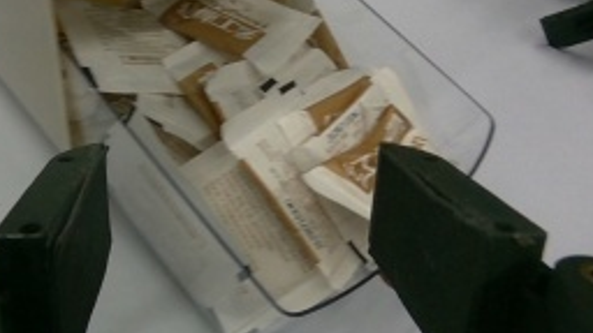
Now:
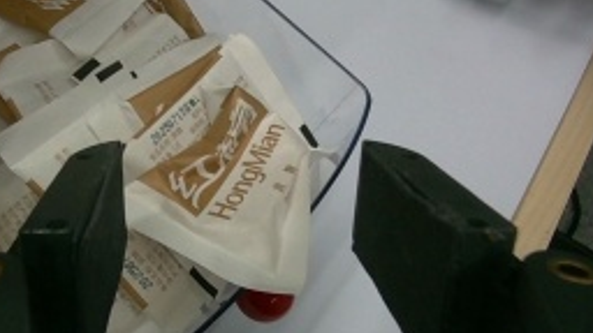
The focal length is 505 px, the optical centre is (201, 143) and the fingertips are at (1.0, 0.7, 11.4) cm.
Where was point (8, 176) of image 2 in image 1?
[214, 157]
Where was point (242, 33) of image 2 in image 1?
[387, 67]
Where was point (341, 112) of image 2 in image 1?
[465, 135]
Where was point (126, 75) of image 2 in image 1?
[298, 91]
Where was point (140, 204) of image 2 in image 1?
[325, 182]
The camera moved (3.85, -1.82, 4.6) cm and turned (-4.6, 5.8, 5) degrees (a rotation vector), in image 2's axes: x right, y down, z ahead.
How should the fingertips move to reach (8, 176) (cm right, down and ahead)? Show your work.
In image 1: (214, 157)
Lens distortion: small
Without the rotation = (214, 157) rotated by (4.6, -5.8, -5) degrees = (162, 117)
Disparity in x = 162 - 8 = 154 px
Pixels from centre = 162 - 201 = -39 px
Depth = (focal length × move right - pixels from centre × move ahead) / disparity = (505 × 3.85 - (-39) × 4.6) / 154 = (1944.25 - (-179.4)) / 154 = 2123.65 / 154 = 13.8 cm
Right of the camera = (x - centre x) × depth / focal length = (8 - 201) × 13.8 / 505 = -5.3 cm
Down from the camera = (y - centre y) × depth / focal length = (176 - 143) × 13.8 / 505 = 0.9 cm
Offset = (right, down, depth) - fingertips = (-5.3, 0.9, 13.8) - (1.0, 0.7, 11.4) = (-6.3, 0.2, 2.4) cm
Would the fingertips close on that exact spot? no
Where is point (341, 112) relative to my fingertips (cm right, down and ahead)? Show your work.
In image 1: (465, 135)
Lens distortion: small
Without the rotation = (465, 135) rotated by (4.6, -5.8, -5) degrees = (401, 76)
Disparity in x = 401 - 341 = 60 px
Pixels from centre = 401 - 201 = 200 px
Depth = (focal length × move right - pixels from centre × move ahead) / disparity = (505 × 3.85 - 200 × 4.6) / 60 = (1944.25 - 920) / 60 = 1024.25 / 60 = 17.1 cm
Right of the camera = (x - centre x) × depth / focal length = (341 - 201) × 17.1 / 505 = 4.7 cm
Down from the camera = (y - centre y) × depth / focal length = (112 - 143) × 17.1 / 505 = -1.0 cm
Offset = (right, down, depth) - fingertips = (4.7, -1.0, 17.1) - (1.0, 0.7, 11.4) = (3.7, -1.7, 5.7) cm
Would the fingertips close on that exact spot? no
